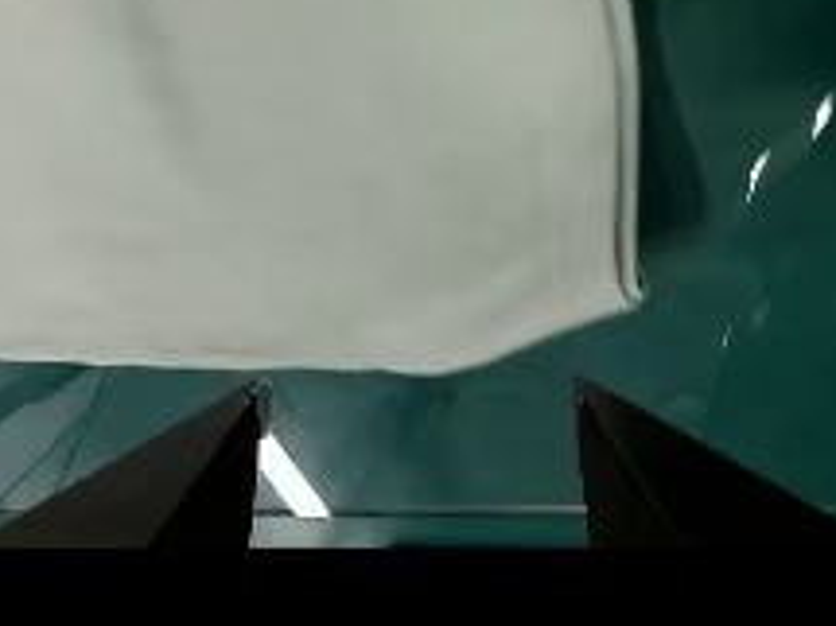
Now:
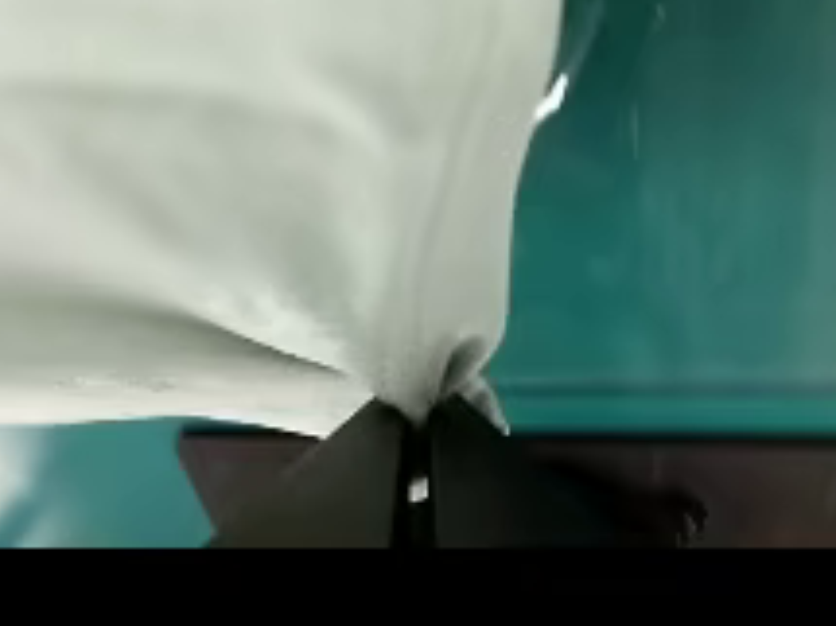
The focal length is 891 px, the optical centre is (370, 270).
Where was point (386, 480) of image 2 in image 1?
on the gripper
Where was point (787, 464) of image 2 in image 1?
out of view
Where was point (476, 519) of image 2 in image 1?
on the gripper
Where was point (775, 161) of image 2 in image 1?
out of view
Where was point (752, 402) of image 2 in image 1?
out of view
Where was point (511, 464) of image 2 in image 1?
on the gripper
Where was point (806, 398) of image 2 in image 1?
out of view
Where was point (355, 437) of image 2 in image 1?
on the gripper
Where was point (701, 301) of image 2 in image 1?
out of view
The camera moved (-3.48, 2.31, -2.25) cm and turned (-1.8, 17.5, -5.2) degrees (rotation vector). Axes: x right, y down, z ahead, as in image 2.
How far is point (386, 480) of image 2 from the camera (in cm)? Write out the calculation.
Match in image 1: it moves with the camera, so can't triangulate
Estimated depth ≈ 12.3 cm
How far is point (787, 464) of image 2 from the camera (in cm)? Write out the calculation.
Match in image 1: out of view, so can't triangulate
Estimated depth ≈ 28.8 cm
